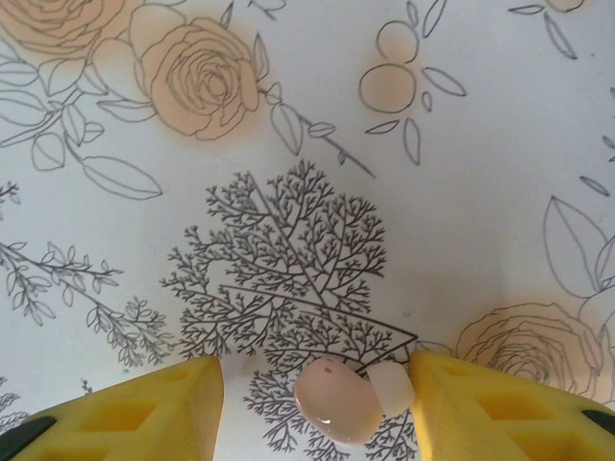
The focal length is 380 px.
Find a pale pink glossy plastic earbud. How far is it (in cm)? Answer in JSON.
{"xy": [344, 403], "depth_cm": 8.6}
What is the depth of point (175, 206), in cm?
9.1
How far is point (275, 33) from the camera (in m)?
0.084
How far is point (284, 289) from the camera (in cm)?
9.3
